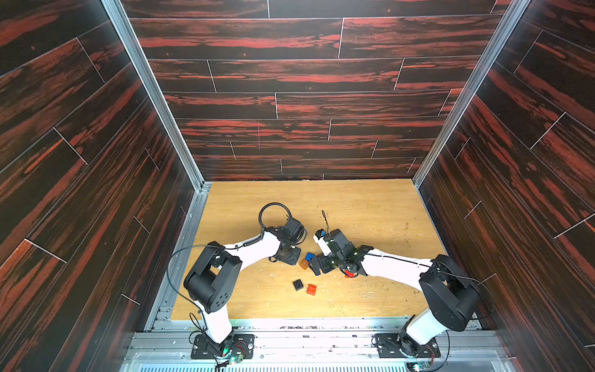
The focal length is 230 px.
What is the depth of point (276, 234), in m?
0.677
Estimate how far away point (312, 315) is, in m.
0.821
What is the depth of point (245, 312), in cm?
83.4
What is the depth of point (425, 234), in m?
1.032
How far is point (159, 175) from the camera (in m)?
0.914
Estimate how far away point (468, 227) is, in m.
0.886
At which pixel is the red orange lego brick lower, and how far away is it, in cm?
(311, 290), 85.7 cm
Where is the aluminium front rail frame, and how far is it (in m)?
(283, 344), 0.769 m
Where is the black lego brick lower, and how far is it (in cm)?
(297, 284), 87.1 cm
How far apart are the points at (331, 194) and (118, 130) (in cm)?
89.9
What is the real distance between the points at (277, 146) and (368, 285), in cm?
72.1
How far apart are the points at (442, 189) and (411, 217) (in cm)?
18.2
